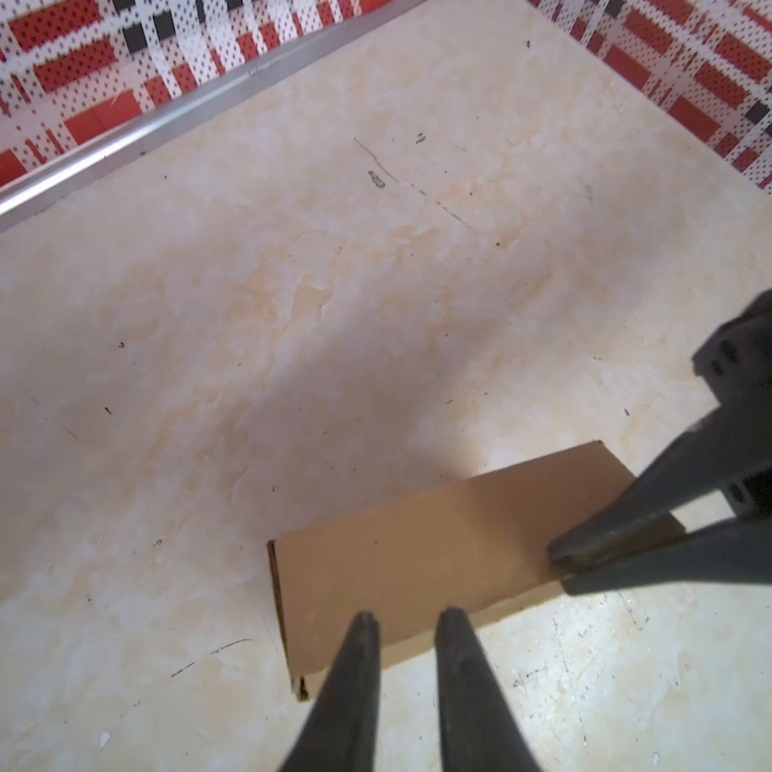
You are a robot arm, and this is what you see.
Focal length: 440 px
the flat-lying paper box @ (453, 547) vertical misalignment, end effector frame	Down by 3 cm.
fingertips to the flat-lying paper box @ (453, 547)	7 cm.
